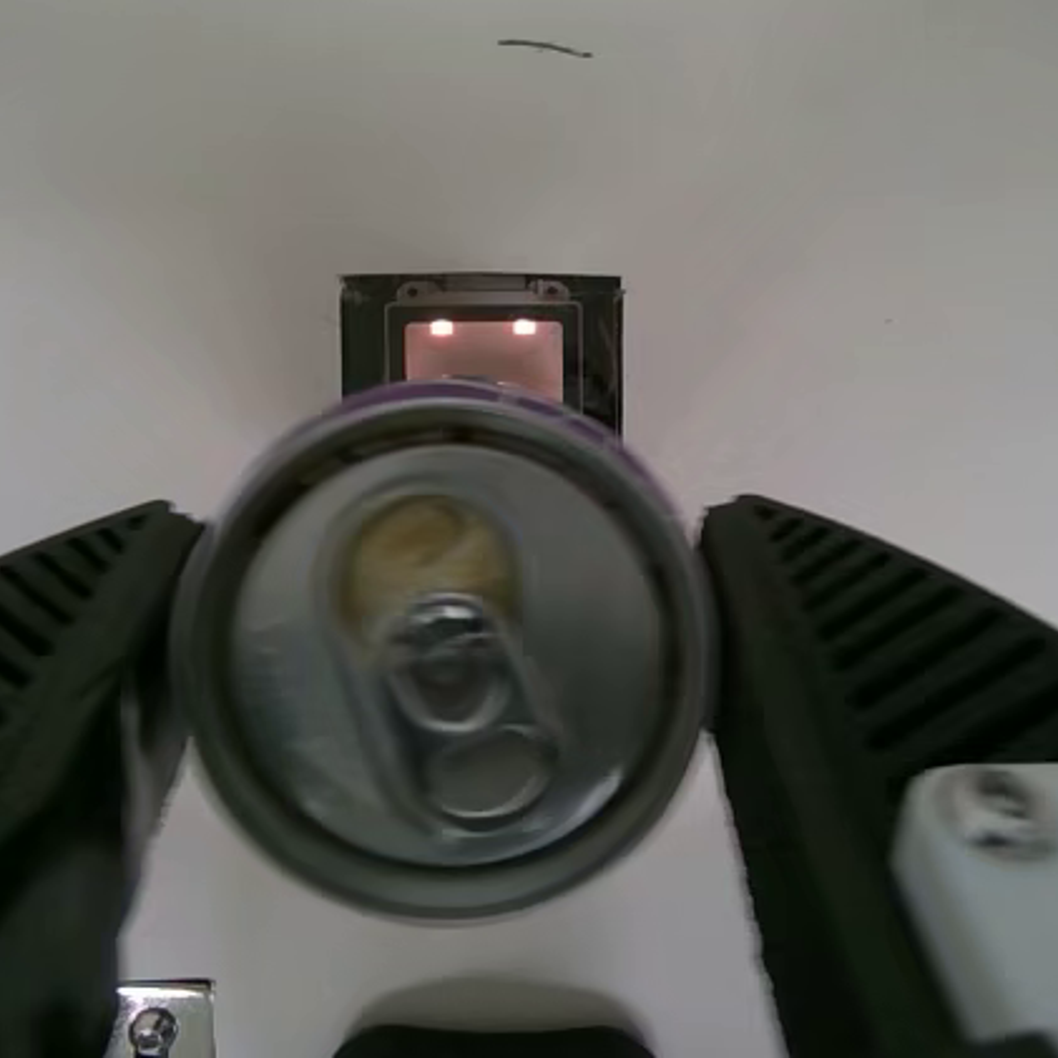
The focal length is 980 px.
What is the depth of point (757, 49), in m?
0.243
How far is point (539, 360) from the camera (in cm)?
24.8
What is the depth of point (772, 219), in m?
0.247
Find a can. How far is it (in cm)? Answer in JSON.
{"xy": [441, 624], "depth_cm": 10.4}
